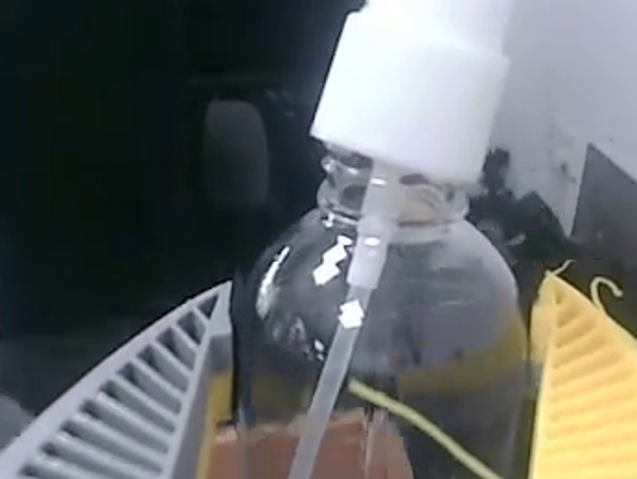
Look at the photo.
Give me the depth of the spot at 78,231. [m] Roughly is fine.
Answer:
In this image, the depth of the spot at 78,231 is roughly 0.61 m.
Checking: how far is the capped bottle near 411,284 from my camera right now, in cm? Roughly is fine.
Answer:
Along the camera's viewing axis, the capped bottle near 411,284 is 12 cm out.
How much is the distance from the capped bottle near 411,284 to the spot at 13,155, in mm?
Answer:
The Euclidean distance from the capped bottle near 411,284 to the spot at 13,155 measures 505 mm.
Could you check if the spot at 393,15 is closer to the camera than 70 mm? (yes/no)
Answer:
No.
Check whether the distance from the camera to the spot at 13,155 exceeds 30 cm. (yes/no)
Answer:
Yes.
